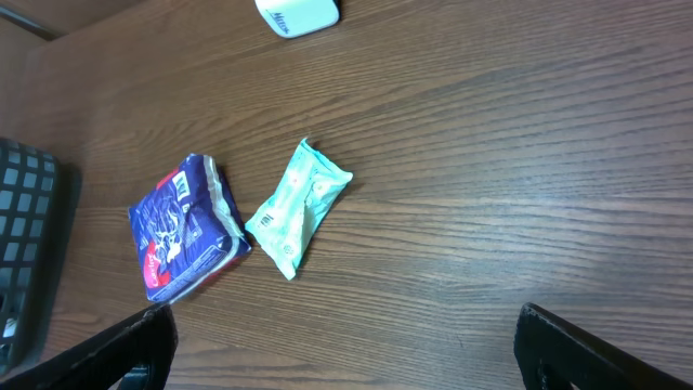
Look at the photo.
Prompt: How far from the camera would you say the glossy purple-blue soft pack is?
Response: It's 0.376m away.

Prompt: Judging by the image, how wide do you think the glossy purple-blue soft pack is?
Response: It's about 0.127m across.

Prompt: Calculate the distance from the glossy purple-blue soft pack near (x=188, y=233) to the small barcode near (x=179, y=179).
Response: Approximately 0.066m.

